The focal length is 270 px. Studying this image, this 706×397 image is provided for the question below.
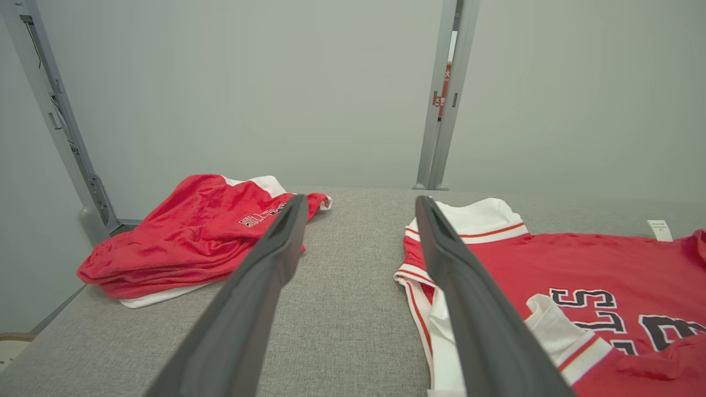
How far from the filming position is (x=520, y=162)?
76.1cm

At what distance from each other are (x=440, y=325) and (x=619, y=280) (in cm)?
22.9

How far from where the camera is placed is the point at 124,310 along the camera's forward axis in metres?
0.246

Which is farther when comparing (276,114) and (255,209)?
(276,114)

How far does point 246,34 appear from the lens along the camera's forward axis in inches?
24.48

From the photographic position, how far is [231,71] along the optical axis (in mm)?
660

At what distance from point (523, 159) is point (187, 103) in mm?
930

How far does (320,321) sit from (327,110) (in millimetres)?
571

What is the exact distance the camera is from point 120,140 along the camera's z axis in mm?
737

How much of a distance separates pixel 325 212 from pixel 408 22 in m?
0.502

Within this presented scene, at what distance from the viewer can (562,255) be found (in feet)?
1.026

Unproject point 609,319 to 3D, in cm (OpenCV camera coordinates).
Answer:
(23.5, 11.8, 23.4)

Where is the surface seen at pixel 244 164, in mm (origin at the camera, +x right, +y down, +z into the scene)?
(-312, -74, 772)

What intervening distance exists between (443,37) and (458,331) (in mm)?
711

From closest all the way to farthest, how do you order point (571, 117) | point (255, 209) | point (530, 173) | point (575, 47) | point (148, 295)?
point (148, 295) < point (255, 209) < point (575, 47) < point (571, 117) < point (530, 173)

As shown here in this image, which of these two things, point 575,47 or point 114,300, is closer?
point 114,300

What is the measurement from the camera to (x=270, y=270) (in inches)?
2.91

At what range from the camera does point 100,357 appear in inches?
8.10

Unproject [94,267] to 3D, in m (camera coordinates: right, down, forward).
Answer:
(-0.249, 0.074, 0.248)

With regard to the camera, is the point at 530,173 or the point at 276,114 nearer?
the point at 276,114

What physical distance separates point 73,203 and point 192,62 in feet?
1.386

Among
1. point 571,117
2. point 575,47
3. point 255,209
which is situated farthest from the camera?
point 571,117

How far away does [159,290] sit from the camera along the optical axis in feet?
0.834
